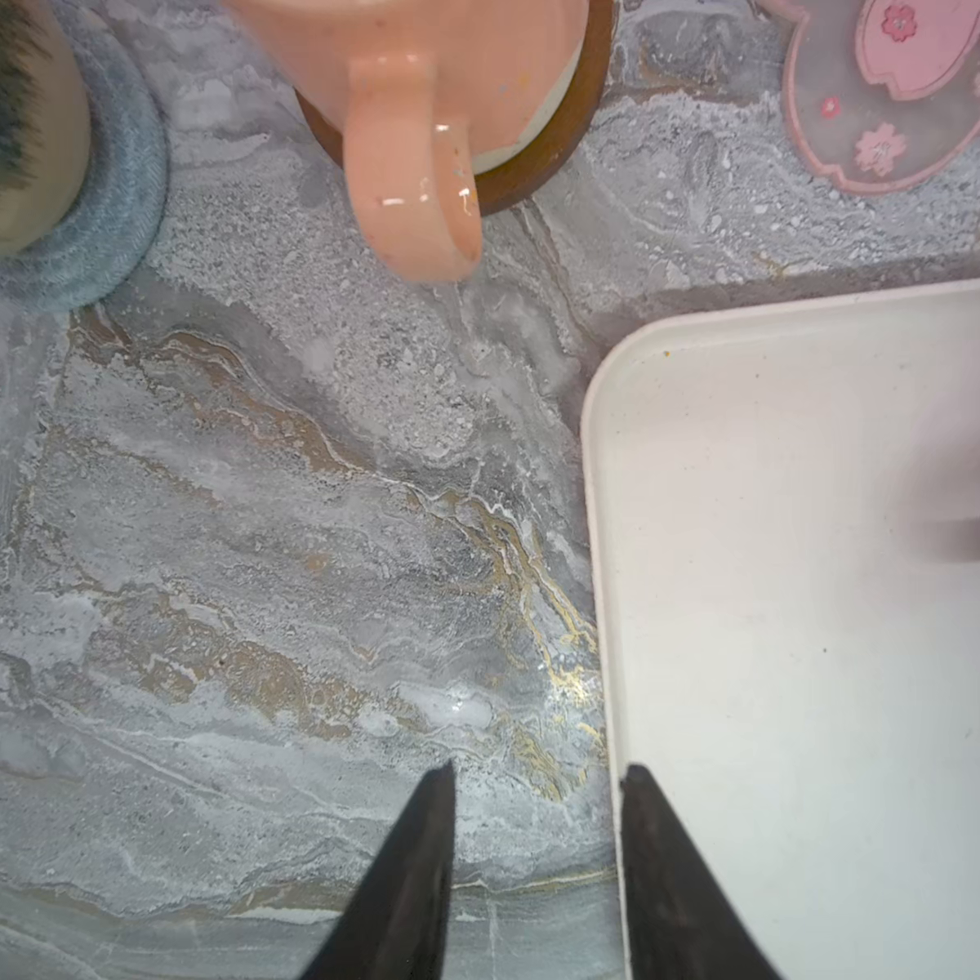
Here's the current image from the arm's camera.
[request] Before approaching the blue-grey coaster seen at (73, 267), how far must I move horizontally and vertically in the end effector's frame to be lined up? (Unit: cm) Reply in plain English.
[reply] Aligning the claw with the blue-grey coaster seen at (73, 267) in the tool frame takes 17.0 centimetres to the left and 6.2 centimetres up.
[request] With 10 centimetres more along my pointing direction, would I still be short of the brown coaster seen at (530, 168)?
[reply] yes
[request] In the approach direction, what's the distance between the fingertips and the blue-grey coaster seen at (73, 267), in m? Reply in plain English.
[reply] Along the tool axis, the blue-grey coaster seen at (73, 267) sits beyond the tool tip by 0.157 metres.
